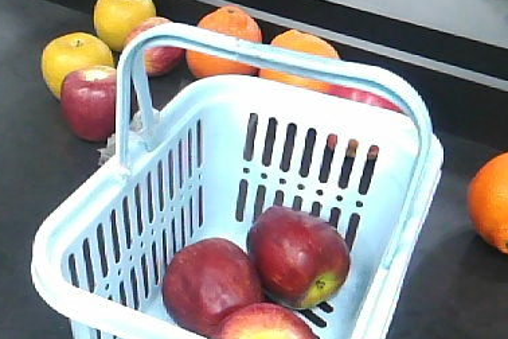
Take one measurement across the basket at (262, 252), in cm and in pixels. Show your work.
Real size ≈ 20.0 cm
Edges: (76, 189), (398, 298)
Size in the image = √((398 - 76)² + (298 - 189)²) = 340 px
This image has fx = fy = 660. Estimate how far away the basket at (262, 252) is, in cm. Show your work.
Distance = focal length · real size / size in the image = 660 · 20.0 / 340 = 38.8 cm
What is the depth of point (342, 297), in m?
0.555
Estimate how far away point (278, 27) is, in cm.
82.2
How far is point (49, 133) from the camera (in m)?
0.743
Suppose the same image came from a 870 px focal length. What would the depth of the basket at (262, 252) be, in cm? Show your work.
Distance = focal length · real size / size in the image = 870 · 20.0 / 340 = 51.2 cm
